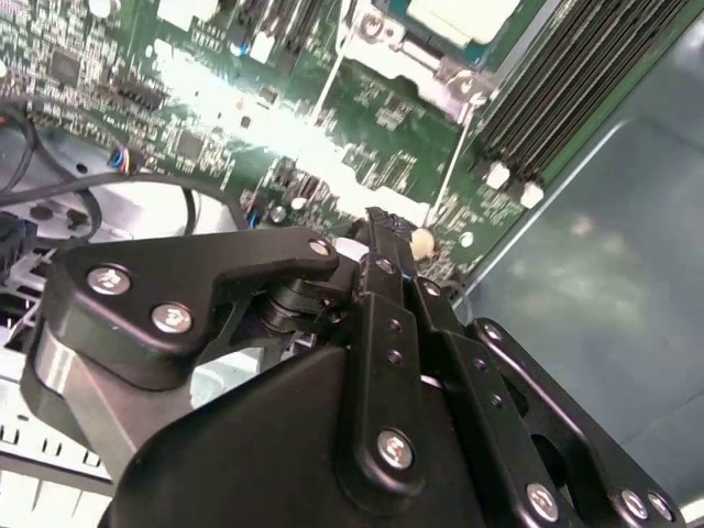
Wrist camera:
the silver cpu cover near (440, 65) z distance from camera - 18.0 centimeters
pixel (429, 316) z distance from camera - 11.3 centimeters
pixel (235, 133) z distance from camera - 20.4 centimeters
